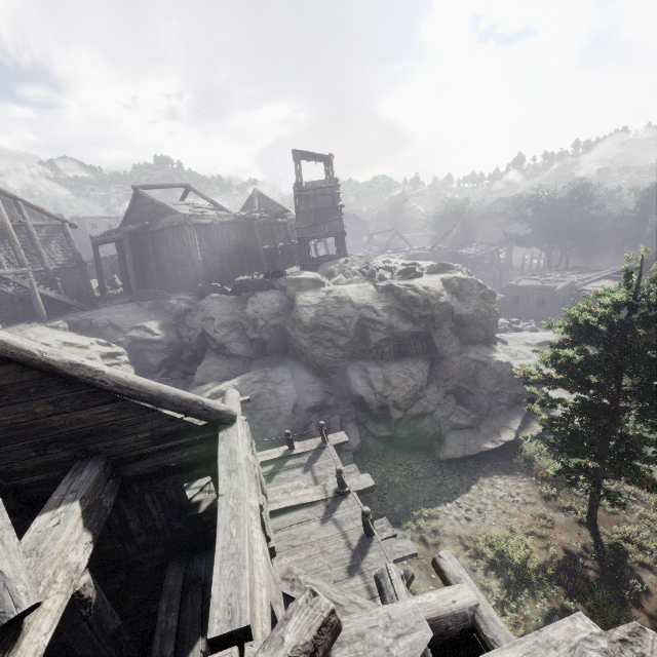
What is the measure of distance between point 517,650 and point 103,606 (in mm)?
5661

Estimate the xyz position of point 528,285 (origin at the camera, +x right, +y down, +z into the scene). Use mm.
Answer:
(18348, -3915, 30188)

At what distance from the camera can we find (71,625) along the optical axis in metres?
4.62

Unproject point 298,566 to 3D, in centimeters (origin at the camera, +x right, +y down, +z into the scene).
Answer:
(-63, 492, 680)

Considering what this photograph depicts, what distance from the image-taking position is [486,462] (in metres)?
13.1

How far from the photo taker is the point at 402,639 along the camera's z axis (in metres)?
3.05

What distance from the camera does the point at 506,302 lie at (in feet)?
106

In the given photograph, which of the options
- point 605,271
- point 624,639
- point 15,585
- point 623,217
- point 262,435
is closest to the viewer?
point 624,639

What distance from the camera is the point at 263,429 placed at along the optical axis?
14.4 m

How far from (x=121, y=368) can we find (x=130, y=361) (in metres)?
1.26

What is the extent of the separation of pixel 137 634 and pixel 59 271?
2324cm

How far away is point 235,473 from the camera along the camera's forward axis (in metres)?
5.38

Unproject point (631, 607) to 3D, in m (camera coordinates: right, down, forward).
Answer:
(7.20, 6.62, 7.80)

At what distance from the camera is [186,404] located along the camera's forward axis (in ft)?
20.8

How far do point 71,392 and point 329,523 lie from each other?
6.11 meters

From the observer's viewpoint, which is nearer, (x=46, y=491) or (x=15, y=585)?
(x=15, y=585)

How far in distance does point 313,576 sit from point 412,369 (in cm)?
1014

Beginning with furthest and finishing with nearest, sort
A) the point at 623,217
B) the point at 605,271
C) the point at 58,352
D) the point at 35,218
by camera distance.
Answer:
the point at 623,217 → the point at 605,271 → the point at 35,218 → the point at 58,352

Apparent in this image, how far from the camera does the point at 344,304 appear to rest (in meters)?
16.7

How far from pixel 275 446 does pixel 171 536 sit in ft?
23.3

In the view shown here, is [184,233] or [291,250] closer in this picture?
[184,233]

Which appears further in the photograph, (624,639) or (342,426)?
(342,426)

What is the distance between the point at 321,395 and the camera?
16.2 meters
